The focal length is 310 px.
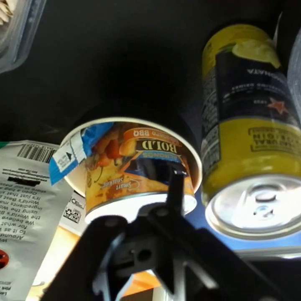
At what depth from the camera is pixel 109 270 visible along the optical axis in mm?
98

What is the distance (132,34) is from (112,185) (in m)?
0.114

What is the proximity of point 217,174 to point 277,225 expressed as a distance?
0.142ft

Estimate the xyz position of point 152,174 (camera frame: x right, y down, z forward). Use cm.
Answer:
(0.1, 1.7, 21.6)

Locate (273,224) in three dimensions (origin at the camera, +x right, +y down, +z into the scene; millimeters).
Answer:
(61, 37, 146)

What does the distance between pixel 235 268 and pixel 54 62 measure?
0.769 ft

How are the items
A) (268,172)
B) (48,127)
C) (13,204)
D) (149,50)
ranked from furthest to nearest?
(48,127)
(13,204)
(149,50)
(268,172)

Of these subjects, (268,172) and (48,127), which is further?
(48,127)

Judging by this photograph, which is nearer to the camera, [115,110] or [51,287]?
[51,287]

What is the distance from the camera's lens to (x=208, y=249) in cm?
8.9

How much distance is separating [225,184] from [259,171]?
16mm

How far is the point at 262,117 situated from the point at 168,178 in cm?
9.3

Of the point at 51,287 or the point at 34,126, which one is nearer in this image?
the point at 51,287

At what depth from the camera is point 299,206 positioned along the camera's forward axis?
137 millimetres

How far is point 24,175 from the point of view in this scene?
306mm

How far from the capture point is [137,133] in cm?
22.9

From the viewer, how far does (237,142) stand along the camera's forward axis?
139mm

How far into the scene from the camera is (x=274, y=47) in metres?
0.200

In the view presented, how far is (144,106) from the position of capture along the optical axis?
227 millimetres

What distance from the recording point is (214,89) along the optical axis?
0.175 m

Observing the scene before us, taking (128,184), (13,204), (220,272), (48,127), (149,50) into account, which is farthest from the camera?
(48,127)

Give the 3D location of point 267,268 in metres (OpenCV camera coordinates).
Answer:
(0.034, 0.035, 0.086)

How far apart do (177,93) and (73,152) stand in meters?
0.107
